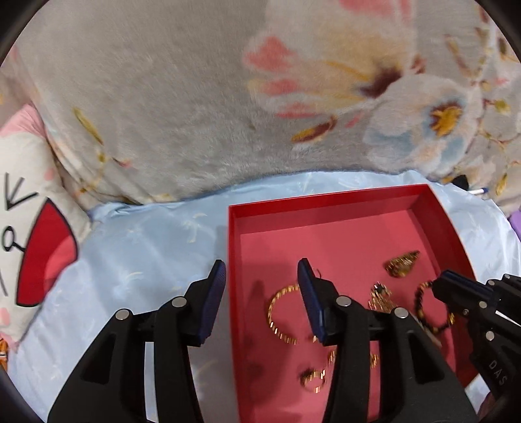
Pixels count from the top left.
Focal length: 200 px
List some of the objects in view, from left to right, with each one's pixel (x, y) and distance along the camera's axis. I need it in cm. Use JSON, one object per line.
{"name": "gold earring", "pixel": [287, 339], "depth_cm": 14.9}
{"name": "gold earring", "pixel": [307, 376], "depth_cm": 12.3}
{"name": "red box", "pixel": [347, 238], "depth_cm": 20.6}
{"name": "gold earring", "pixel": [374, 358], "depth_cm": 12.4}
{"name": "gold earring", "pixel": [380, 301], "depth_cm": 15.8}
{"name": "gold earring", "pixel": [400, 266], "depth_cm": 16.6}

